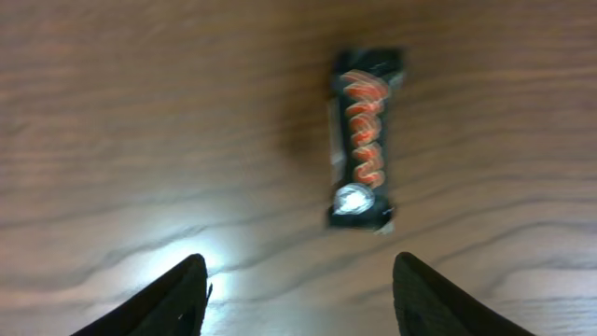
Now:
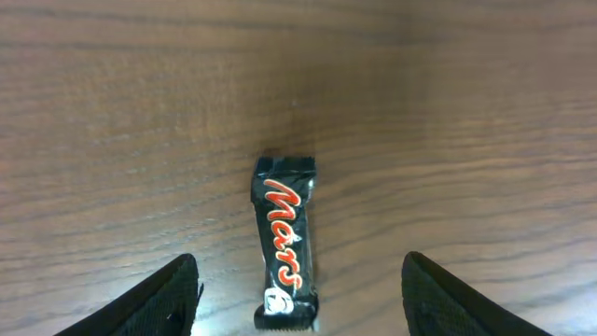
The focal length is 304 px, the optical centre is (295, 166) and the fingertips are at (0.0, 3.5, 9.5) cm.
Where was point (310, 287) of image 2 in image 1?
[385, 189]
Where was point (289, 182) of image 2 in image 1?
[375, 74]
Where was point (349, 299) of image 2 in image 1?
[420, 207]
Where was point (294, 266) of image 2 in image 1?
[373, 164]
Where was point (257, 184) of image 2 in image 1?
[335, 78]
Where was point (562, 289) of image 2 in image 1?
out of view
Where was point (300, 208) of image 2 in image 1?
[386, 102]
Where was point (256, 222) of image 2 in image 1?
[329, 122]
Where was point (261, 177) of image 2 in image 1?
[342, 70]
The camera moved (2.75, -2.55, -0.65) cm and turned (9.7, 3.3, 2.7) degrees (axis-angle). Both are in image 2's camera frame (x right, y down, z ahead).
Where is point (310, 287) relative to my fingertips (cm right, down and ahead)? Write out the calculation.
Same point in image 1: (385, 189)
Lens distortion: small
Without the rotation = (385, 189) rotated by (-9.7, -3.3, -2.7) degrees = (371, 237)
Parallax in x = 371 − 310 = 61 px
Pixels from centre = 371 − 295 = 76 px
Depth = (focal length × move right − pixels from centre × move ahead) / parallax = (304 × 2.75 − 76 × (-0.65)) / 61 = (836 − (-49.4)) / 61 = 885.4 / 61 = 14.5 cm
Right of the camera = (x − centre x) × depth / focal length = (310 − 295) × 14.5 / 304 = 0.7 cm
Down from the camera = (y − centre y) × depth / focal length = (287 − 166) × 14.5 / 304 = 5.8 cm
From the fingertips = (right, down, depth) − fingertips = (0.7, 5.8, 14.5) − (0.0, 3.5, 9.5) = (0.7, 2.3, 5.0) cm
Between the fingers? no
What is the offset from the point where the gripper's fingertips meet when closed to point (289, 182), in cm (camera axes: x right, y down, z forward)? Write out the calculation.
Same point in image 1: (375, 74)
Lens distortion: small
Without the rotation = (375, 74) rotated by (-9.7, -3.3, -2.7) degrees = (351, 126)
Parallax in x = 351 − 289 = 62 px
Pixels from centre = 351 − 295 = 56 px
Depth = (focal length × move right − pixels from centre × move ahead) / parallax = (304 × 2.75 − 56 × (-0.65)) / 62 = (836 − (-36.4)) / 62 = 872.4 / 62 = 14.1 cm
Right of the camera = (x − centre x) × depth / focal length = (289 − 295) × 14.1 / 304 = -0.3 cm
Down from the camera = (y − centre y) × depth / focal length = (182 − 166) × 14.1 / 304 = 0.7 cm
From the fingertips = (right, down, depth) − fingertips = (-0.3, 0.7, 14.1) − (0.0, 3.5, 9.5) = (-0.3, -2.8, 4.6) cm
Between the fingers? no
